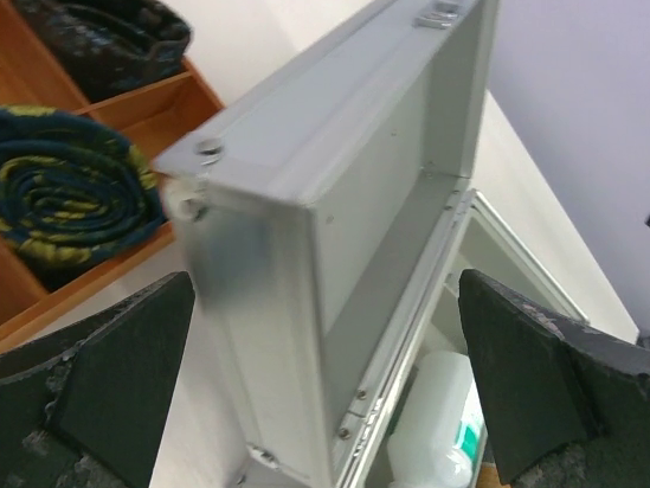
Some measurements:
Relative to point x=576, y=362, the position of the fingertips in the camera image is higher.
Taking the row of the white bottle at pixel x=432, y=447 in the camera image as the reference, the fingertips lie above it.
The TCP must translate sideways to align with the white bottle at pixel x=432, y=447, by 5.5 cm right.
